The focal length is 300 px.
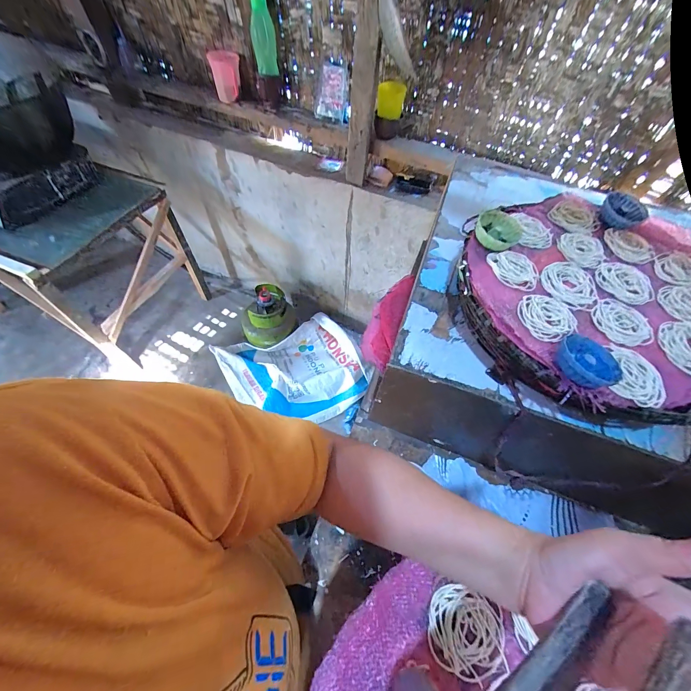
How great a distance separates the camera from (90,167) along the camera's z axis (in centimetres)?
113.2

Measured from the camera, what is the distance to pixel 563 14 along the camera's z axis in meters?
0.657

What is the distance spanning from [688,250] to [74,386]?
28.32 inches

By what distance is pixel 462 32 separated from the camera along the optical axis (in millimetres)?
727

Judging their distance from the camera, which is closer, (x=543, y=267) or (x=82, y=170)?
(x=543, y=267)

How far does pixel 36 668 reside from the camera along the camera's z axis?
0.402 ft

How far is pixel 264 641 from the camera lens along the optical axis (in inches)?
8.48

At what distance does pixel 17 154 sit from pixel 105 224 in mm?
286

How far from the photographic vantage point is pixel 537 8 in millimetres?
666

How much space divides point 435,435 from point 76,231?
1303 mm

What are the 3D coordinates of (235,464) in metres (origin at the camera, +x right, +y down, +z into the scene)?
(-0.074, 0.080, 0.204)

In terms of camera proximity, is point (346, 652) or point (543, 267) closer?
point (346, 652)

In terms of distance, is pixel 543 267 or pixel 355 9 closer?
pixel 543 267

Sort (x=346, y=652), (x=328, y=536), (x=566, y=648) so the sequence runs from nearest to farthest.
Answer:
(x=566, y=648) < (x=346, y=652) < (x=328, y=536)

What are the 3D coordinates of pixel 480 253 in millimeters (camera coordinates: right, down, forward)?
(179, -122, 404)

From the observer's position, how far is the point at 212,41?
983 mm

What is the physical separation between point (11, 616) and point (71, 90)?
1867mm

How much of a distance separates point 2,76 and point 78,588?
52.11 inches

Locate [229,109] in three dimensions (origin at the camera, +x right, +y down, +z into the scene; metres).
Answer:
(-0.387, -0.790, 1.017)

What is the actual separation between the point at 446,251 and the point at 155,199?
117.8cm

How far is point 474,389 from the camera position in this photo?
0.392 meters

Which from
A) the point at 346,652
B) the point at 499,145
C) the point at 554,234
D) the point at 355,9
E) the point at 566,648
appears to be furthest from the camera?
the point at 499,145

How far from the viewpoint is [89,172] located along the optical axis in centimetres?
111.2
